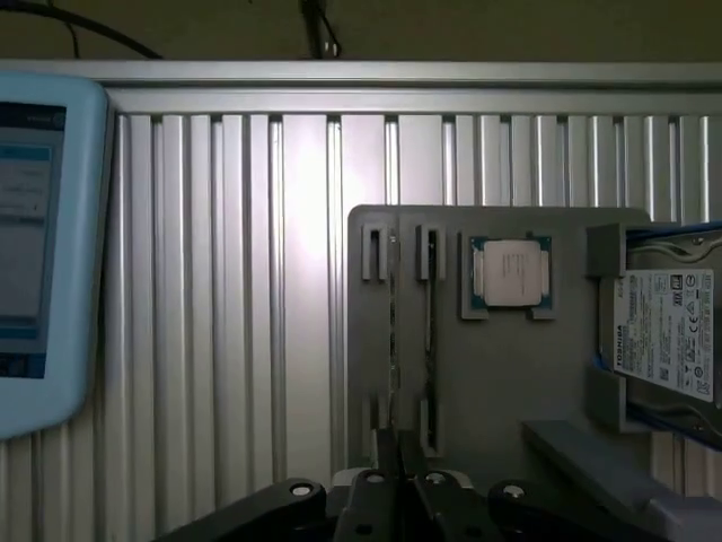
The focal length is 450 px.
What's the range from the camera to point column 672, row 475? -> 31.0 centimeters.
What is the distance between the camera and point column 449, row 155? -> 30.8 centimeters.
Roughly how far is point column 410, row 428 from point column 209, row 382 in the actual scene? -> 13.7 centimeters.
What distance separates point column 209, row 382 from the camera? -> 29.7 centimeters.
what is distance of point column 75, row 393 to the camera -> 25.9 centimeters.
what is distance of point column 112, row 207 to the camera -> 29.5 centimeters.
